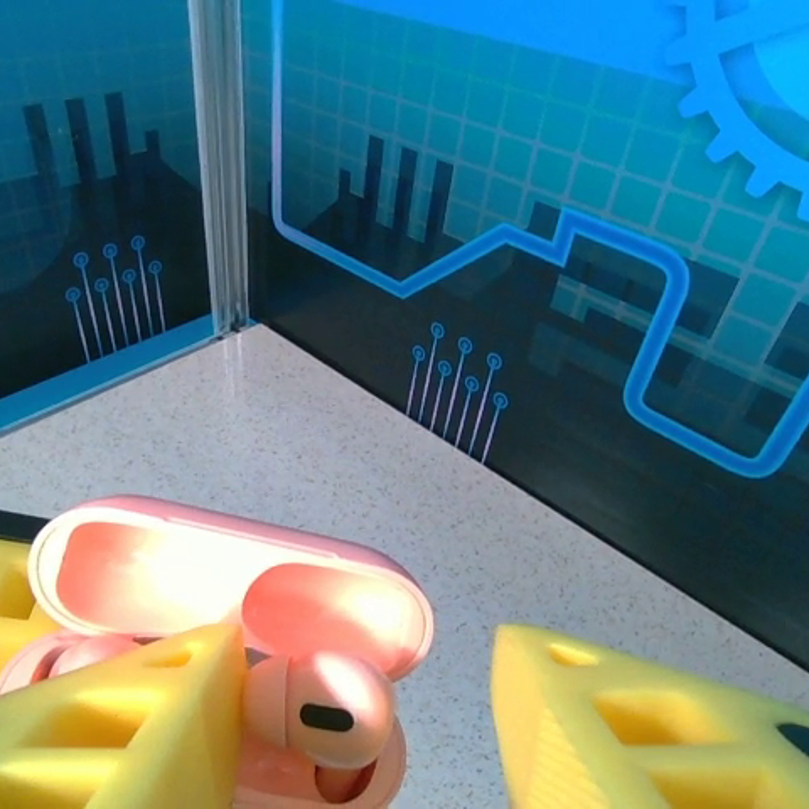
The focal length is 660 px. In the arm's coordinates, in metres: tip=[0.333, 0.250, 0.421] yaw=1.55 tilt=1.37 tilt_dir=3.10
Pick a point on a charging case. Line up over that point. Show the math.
Charging case: pixel (144, 568)
Going straight down, the gripper lands at: (366, 663)
Gap right in the picture ≈ -0.034 m
Gap up in the picture ≈ 0.011 m
Picture right, in the arm's axes = (cos(yaw), sin(yaw)) = (cos(1.55), sin(1.55)) = (0.021, 1.000)
Picture up, in the arm's axes = (-sin(yaw), cos(yaw)) = (-1.000, 0.021)
Move = gap right × picture right + gap up × picture up = -0.034 × (0.021, 1.000) + 0.011 × (-1.000, 0.021) = (-0.012, -0.034) m
New position = tip + move = (0.333, 0.250) + (-0.012, -0.034) = (0.321, 0.216) m
Length of the move = √((-0.012)² + (-0.034)²) = 0.036 m
Lined up before the move (within 0.02 m)? 0.036 ≥ 0.02, so no
